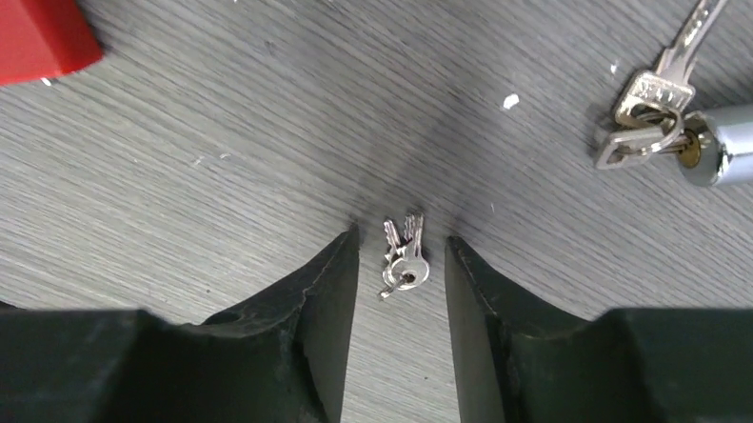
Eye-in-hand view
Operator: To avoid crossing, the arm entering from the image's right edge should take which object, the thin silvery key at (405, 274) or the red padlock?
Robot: The thin silvery key.
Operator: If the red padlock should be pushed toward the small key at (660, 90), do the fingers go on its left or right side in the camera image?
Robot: Left.
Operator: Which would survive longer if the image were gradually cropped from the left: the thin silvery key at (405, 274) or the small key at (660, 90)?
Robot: The small key.
